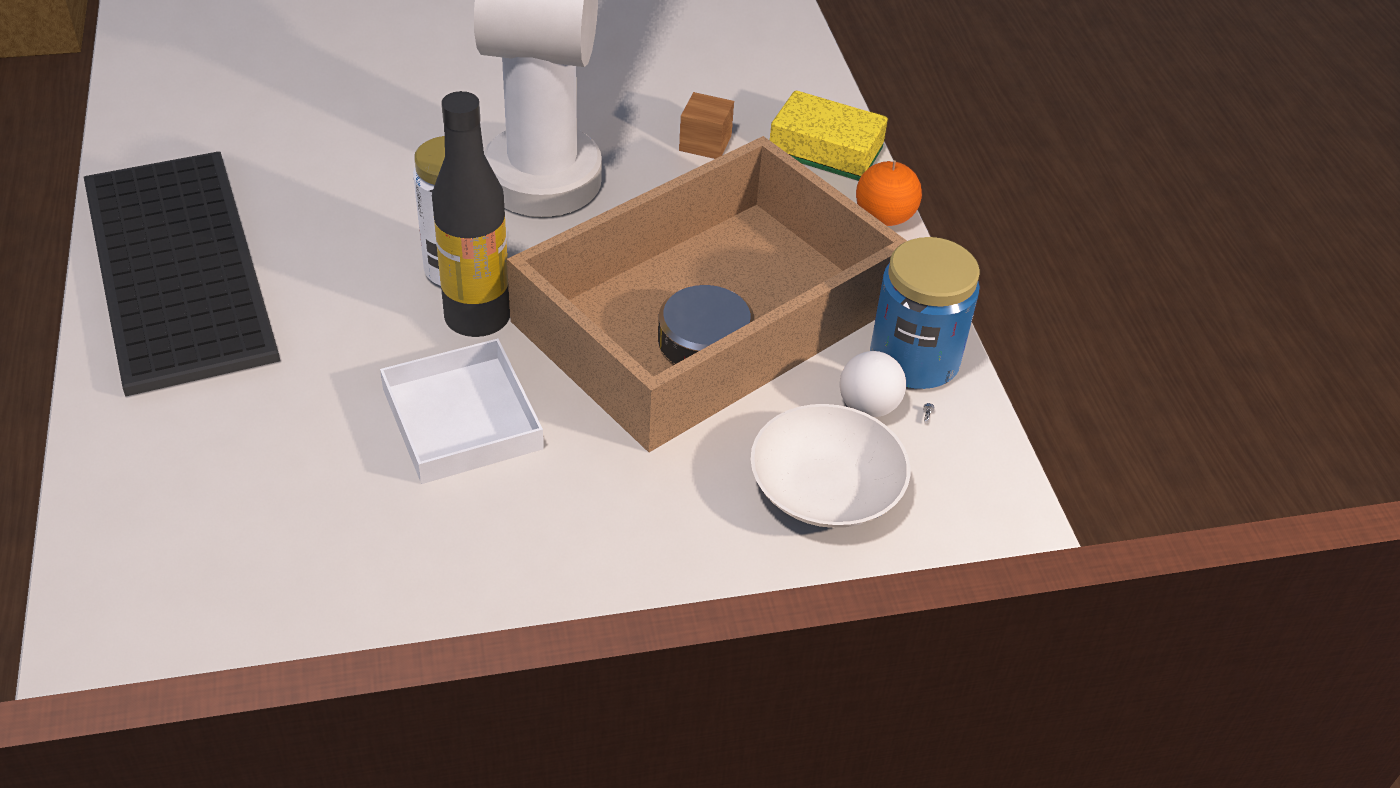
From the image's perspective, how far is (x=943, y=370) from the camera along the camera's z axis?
50.74 inches

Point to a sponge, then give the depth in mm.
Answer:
(829, 134), 1496 mm

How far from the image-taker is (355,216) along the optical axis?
1.431m

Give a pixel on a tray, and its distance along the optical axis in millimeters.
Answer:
(461, 410), 1258 millimeters

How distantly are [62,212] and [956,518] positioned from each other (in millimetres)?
2107

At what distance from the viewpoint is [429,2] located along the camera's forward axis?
1.699m

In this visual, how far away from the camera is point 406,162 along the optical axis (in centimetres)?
149.3

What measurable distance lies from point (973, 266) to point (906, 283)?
64 millimetres

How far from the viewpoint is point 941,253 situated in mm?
1260

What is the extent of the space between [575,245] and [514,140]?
16.0 centimetres

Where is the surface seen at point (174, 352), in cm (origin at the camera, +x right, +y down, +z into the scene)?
(-45.2, -3.6, 127.3)

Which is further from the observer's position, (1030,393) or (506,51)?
(1030,393)

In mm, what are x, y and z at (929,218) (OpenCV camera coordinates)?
(441, -338, 2848)

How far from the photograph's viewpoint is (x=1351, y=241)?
2.864 meters

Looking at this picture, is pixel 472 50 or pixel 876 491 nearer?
pixel 876 491

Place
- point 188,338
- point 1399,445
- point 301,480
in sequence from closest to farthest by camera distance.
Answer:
point 301,480 → point 188,338 → point 1399,445

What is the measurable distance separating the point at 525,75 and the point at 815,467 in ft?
1.481

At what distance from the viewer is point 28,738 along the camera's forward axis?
546mm

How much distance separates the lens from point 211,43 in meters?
1.621
